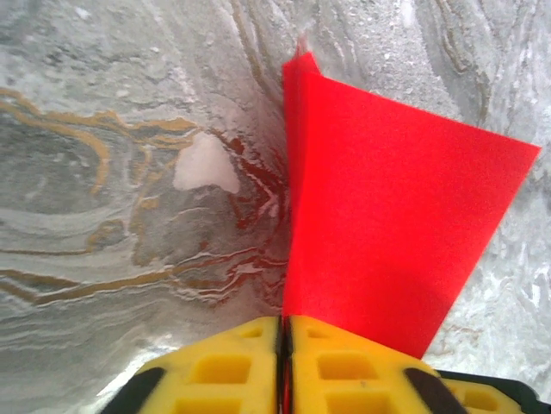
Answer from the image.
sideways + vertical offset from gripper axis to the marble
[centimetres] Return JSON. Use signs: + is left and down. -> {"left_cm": 3.8, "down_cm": -3.4}
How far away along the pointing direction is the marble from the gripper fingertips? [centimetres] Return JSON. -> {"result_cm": 1.4}
